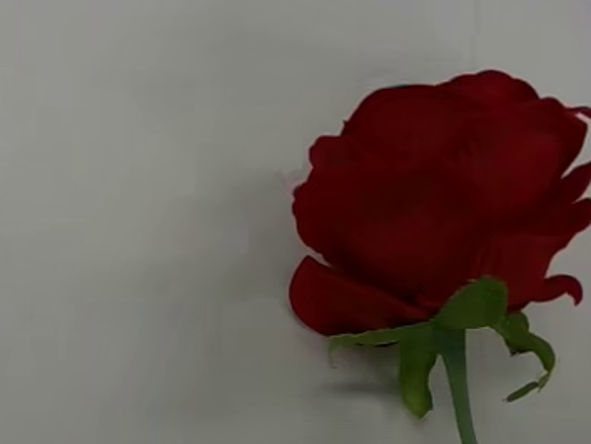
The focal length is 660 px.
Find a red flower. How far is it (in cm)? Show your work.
Location: (404, 204)
Edge pixels: (439, 85), (466, 283)
Apparent size = sqrt((466 - 439)^2 + (283 - 85)^2) = 200 px
True size ≈ 5.0 cm
Distance = focal length * true size / apparent size = 660 * 5.0 / 200 = 16.5 cm
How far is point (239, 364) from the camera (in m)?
0.202
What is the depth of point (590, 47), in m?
0.262
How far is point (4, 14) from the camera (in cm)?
19.5
